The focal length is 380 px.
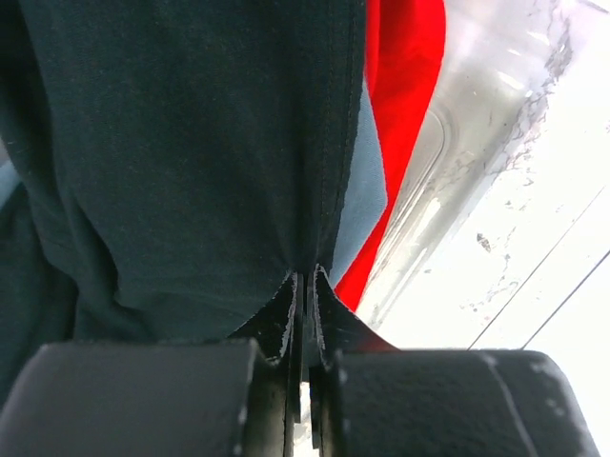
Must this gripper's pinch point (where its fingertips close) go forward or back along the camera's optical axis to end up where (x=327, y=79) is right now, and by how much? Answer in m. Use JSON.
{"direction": "back", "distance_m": 0.039}

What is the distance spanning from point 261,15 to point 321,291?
83 mm

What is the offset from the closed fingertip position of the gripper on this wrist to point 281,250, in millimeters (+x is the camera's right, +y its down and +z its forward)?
(-10, -10, 2)

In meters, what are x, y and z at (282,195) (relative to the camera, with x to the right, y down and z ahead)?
(-0.010, -0.013, 0.138)

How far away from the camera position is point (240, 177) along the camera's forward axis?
0.14 meters

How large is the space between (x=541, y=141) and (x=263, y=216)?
0.598 ft

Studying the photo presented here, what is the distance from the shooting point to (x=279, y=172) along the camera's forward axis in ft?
0.44

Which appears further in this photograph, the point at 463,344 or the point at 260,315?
the point at 463,344

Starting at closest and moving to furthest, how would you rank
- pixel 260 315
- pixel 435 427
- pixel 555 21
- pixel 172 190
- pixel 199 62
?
1. pixel 435 427
2. pixel 260 315
3. pixel 199 62
4. pixel 172 190
5. pixel 555 21

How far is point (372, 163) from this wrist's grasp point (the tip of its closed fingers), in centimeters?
5.3

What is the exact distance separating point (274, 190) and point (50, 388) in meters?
0.11

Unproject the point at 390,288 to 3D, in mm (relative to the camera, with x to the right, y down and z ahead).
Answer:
(58, 43, 272)

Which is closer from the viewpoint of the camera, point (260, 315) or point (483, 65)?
point (260, 315)

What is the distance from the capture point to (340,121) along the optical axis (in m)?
0.12

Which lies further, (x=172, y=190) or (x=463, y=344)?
(x=463, y=344)

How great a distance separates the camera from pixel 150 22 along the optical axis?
0.364 ft

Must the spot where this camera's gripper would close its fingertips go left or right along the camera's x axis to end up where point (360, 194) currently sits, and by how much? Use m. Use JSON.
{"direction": "right", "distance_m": 0.023}

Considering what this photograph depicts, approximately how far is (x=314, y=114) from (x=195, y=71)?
0.04 metres

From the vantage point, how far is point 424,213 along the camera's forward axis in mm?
251

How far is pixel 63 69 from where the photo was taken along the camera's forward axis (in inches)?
4.90

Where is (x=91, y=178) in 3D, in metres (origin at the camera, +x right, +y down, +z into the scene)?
(-0.089, -0.021, 0.152)

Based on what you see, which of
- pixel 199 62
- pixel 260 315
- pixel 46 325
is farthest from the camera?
pixel 46 325

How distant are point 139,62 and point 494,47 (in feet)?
0.64

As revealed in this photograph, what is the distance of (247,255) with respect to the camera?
0.16m

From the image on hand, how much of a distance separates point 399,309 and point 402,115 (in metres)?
0.14

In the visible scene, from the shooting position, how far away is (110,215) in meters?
0.16

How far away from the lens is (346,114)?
0.378ft
